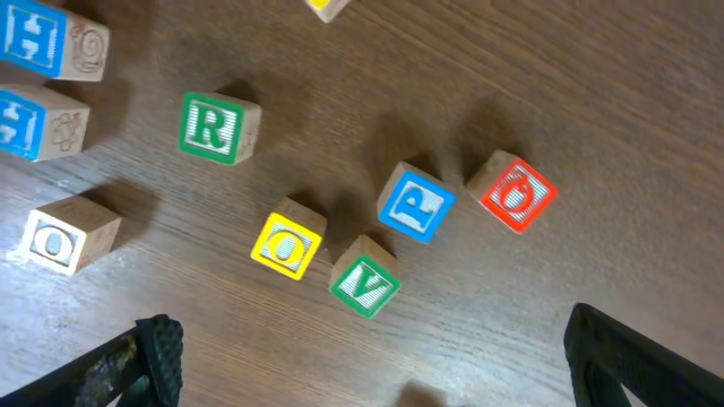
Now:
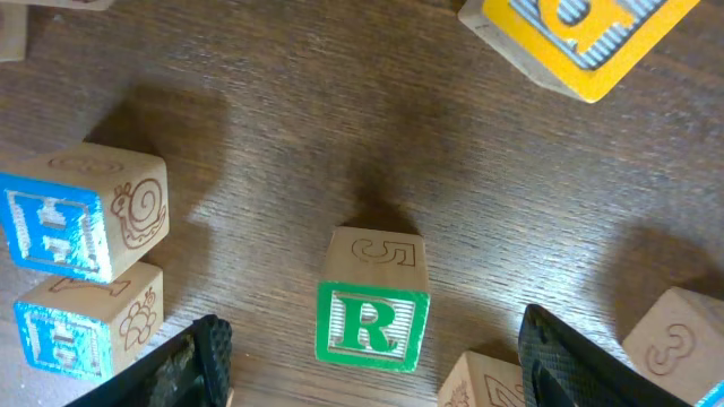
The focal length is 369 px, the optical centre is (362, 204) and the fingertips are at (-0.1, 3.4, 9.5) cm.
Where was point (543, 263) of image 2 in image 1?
[331, 135]
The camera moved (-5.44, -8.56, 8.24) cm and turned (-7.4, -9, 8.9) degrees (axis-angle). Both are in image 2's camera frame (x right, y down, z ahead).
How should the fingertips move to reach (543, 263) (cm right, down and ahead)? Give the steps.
Match in image 1: (331, 135)
Lens distortion: small
Corrected for the turn = (331, 135) rotated by (7.4, 9, -8.9) degrees = (374, 86)
Parallax in y = 86 − 263 = -177 px
Pixels from centre = 86 − 204 = -118 px
Depth = (focal length × move down − pixels from centre × move ahead) ÷ parallax = (369 × (-8.56) − (-118) × 8.24) ÷ (-177) = (-3158.64 − (-972.32)) ÷ (-177) = -2186.32 ÷ (-177) = 12.4 cm
Right of the camera = (x − centre x) × depth ÷ focal length = (543 − 362) × 12.4 ÷ 369 = 6.1 cm
Down from the camera = (y − centre y) × depth ÷ focal length = (263 − 204) × 12.4 ÷ 369 = 2.0 cm
Offset = (right, down, depth) − fingertips = (6.1, 2.0, 12.4) − (-0.1, 3.4, 9.5) = (6.2, -1.4, 2.9) cm
Between the fingers? no
